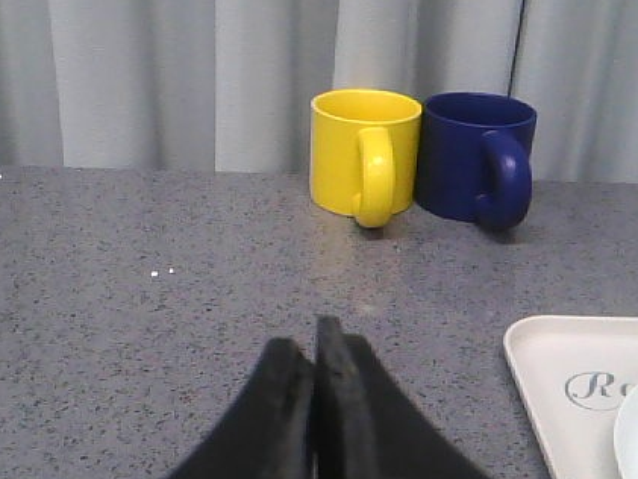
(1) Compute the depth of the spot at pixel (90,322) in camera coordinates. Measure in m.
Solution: 0.454 m
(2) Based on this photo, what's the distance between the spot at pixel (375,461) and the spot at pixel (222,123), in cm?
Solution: 59.2 cm
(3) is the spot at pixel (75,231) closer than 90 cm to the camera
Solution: yep
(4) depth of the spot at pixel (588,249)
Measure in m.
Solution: 0.557 m
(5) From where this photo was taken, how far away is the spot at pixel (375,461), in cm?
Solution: 7.9 cm
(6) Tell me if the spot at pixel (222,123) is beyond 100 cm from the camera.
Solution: nope
